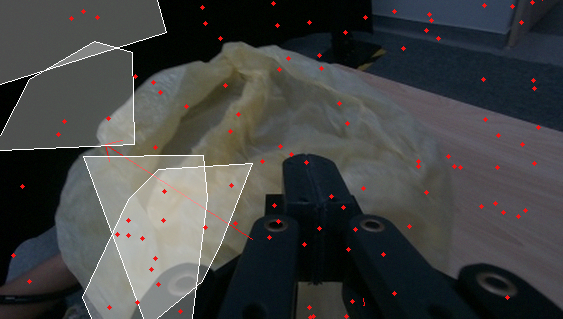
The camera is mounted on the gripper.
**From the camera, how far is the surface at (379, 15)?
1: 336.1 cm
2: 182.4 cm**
2

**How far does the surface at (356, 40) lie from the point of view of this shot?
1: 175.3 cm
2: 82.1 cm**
1

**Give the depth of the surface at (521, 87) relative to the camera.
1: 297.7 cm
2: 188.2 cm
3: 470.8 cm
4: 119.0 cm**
4

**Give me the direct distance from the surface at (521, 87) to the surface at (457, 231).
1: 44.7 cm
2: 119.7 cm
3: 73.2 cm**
2

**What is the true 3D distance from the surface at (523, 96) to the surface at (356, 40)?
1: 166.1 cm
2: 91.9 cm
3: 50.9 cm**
2

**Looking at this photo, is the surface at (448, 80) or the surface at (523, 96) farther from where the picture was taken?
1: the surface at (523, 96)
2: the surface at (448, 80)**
2

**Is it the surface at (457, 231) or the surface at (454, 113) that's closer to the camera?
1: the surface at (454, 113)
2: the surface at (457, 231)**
2

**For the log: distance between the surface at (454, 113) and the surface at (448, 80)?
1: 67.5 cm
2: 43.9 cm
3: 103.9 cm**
3

